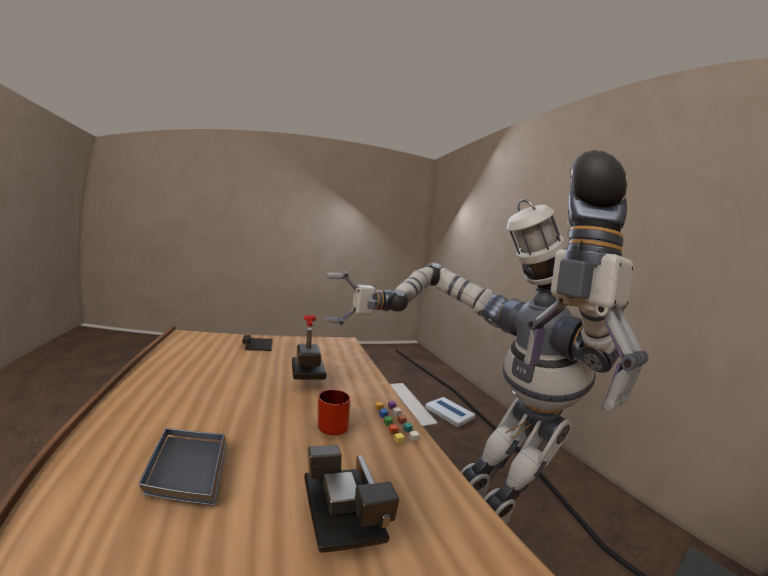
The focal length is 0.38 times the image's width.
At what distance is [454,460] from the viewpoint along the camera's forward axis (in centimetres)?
154.0

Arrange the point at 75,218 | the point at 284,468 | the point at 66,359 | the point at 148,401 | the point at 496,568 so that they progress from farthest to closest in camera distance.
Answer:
the point at 75,218
the point at 66,359
the point at 148,401
the point at 284,468
the point at 496,568

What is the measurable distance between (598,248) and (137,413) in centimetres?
92.4

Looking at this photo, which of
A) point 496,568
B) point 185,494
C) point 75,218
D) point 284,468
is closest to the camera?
point 496,568

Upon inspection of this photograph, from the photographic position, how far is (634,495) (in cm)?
94.0

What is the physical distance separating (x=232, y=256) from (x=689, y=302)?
403.7cm

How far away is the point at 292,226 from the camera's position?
3.261m

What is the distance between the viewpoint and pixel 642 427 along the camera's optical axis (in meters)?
1.054

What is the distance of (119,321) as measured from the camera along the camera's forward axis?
8.681ft

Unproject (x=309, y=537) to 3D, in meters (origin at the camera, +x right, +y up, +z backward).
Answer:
(-0.114, -0.381, -0.317)

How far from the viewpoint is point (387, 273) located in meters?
3.736

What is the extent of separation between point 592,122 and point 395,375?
2.798 m

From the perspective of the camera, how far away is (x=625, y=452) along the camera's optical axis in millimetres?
1112

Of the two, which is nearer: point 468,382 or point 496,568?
point 496,568

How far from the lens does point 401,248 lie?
374.4 cm

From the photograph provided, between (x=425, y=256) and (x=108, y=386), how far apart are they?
3681 millimetres

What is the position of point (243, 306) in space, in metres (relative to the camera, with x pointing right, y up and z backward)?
(-1.693, -0.223, -3.210)

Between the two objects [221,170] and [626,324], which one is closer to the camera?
[626,324]

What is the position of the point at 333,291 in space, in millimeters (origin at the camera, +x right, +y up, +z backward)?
(-624, -43, -3546)

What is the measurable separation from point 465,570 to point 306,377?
63.7 cm

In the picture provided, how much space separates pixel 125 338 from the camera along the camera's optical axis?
2.422 metres

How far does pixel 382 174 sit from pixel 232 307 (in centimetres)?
249.3
